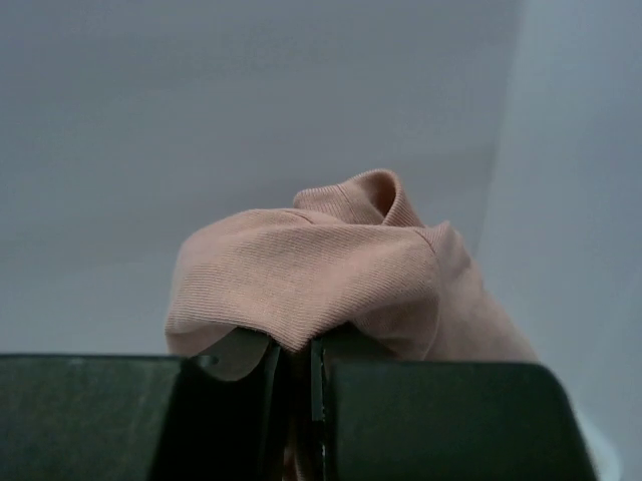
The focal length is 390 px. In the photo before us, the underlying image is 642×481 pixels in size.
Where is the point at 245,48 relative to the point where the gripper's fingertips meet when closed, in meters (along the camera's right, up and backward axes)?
(-0.074, 0.226, -0.263)

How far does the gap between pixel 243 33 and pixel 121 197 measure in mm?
233

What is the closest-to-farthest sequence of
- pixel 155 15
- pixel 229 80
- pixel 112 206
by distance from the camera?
pixel 155 15, pixel 229 80, pixel 112 206

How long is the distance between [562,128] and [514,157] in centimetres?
9.0

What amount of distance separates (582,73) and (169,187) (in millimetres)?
476

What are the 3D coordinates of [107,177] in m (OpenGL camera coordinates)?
(-0.245, 0.079, -0.447)

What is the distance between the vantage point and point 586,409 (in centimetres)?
49.2

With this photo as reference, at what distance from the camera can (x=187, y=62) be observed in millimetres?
405

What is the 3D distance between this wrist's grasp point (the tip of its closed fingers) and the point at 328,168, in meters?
0.39

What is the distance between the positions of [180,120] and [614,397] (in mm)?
587

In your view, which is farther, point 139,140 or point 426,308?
point 139,140

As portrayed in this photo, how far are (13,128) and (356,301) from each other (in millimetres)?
461

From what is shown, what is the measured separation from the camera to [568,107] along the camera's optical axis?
17.02 inches

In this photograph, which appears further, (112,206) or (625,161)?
(112,206)

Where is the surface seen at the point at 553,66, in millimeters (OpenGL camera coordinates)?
(264, 205, -442)

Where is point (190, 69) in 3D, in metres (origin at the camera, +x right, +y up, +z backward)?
(-0.138, 0.186, -0.410)

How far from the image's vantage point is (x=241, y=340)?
89mm

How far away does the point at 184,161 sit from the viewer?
1.510 feet

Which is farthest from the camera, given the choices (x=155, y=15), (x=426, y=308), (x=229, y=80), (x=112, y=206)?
(x=112, y=206)

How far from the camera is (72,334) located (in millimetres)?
547

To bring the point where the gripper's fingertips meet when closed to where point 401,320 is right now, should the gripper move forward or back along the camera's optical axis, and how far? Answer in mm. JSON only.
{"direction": "back", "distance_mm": 44}

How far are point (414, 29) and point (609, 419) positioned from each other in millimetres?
511

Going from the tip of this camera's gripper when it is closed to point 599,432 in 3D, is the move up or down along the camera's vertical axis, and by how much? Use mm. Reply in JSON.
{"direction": "down", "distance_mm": 210}

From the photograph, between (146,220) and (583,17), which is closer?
(583,17)

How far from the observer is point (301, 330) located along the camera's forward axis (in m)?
0.09

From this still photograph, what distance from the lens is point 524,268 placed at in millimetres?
557

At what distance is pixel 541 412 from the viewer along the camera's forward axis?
0.03 m
